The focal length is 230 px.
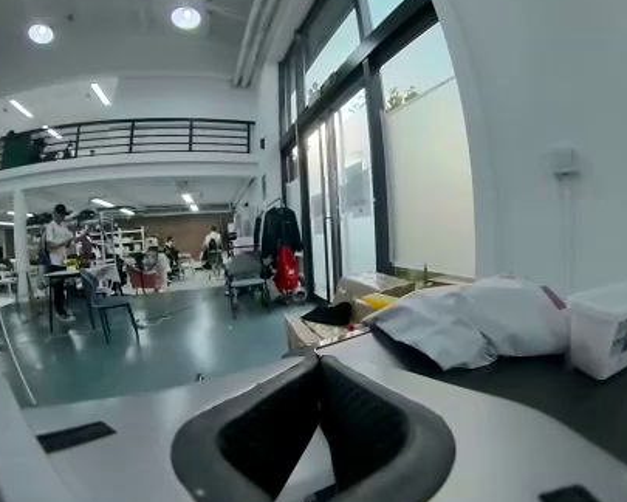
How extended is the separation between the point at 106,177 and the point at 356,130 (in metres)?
4.701

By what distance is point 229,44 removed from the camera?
13.497 ft

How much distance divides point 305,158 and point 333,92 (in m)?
1.080

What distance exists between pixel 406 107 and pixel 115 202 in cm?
766.9

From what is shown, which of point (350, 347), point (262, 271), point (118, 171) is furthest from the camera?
point (118, 171)

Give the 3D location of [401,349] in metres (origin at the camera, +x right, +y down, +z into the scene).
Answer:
(0.139, 0.157, 0.344)

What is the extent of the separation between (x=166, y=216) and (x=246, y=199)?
8.915 ft

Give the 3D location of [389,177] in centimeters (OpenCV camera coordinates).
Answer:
(59.6, -58.0, 174.1)

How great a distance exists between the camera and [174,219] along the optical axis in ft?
20.778

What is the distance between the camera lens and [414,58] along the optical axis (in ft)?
4.332

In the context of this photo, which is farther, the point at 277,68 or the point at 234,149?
the point at 234,149

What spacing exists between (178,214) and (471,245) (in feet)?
23.572

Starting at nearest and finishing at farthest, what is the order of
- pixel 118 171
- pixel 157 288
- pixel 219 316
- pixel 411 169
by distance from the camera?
1. pixel 411 169
2. pixel 219 316
3. pixel 118 171
4. pixel 157 288

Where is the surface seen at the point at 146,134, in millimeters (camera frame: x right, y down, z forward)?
(-3474, -2383, 3963)

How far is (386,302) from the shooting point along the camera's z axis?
93.6 cm

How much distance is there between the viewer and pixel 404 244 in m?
1.665

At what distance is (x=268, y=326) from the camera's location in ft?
8.127

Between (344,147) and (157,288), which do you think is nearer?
(344,147)

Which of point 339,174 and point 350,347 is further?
point 339,174

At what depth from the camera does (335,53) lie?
7.374 feet

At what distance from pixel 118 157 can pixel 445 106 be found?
5.237 meters

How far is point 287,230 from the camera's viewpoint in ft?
10.243

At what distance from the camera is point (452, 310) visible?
0.292m
